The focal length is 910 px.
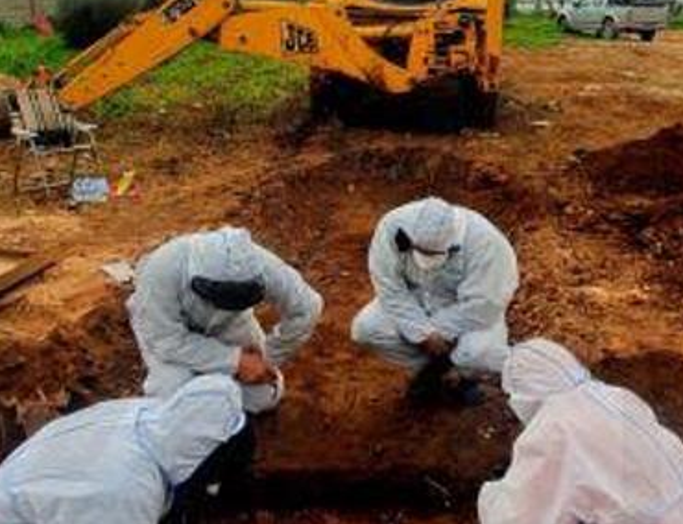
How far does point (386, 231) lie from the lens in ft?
14.4

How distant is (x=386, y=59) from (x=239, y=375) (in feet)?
17.7

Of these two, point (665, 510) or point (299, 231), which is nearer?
point (665, 510)

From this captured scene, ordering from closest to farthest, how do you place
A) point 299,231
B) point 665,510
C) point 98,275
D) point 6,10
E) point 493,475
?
point 665,510, point 493,475, point 98,275, point 299,231, point 6,10

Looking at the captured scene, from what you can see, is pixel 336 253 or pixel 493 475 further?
pixel 336 253

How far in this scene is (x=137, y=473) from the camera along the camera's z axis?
288 cm

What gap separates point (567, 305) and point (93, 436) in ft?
10.2

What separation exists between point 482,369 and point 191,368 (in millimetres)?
1360

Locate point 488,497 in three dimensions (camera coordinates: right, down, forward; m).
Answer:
(0.51, 0.81, 3.14)

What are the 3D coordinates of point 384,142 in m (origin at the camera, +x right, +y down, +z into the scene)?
(0.42, -1.16, 8.88)

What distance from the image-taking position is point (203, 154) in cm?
920

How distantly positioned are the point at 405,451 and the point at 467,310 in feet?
2.35

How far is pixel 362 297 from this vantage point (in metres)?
5.75

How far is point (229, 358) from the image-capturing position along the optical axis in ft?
12.9

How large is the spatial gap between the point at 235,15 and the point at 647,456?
6796mm

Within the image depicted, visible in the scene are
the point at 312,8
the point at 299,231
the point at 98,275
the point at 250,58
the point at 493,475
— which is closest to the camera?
the point at 493,475

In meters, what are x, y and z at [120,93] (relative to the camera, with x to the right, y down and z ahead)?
(-3.00, -2.30, 12.51)

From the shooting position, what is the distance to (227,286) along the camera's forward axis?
11.9 ft

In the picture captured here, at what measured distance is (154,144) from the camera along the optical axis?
31.6 ft

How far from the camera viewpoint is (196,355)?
3.91 meters

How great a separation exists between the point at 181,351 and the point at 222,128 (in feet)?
22.4

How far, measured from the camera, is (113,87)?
881cm

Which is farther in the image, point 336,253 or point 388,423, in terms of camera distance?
point 336,253
